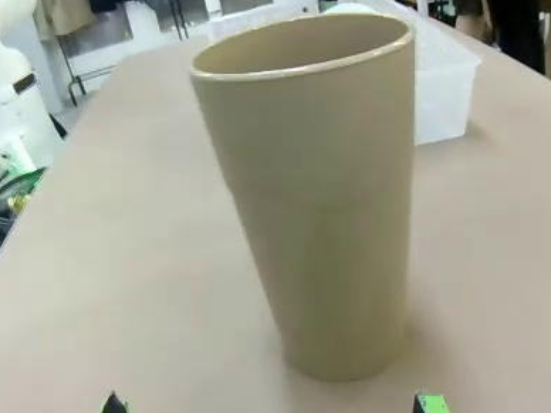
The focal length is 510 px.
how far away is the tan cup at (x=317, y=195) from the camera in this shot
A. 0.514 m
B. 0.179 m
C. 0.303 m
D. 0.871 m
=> B
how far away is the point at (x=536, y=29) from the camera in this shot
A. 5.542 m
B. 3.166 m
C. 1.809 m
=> C
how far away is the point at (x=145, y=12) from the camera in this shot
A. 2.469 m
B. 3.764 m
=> B
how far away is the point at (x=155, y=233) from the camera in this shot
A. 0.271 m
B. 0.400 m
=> B
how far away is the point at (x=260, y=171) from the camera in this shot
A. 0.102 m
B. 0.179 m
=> B
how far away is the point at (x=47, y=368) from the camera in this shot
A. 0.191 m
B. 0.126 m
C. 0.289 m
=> C
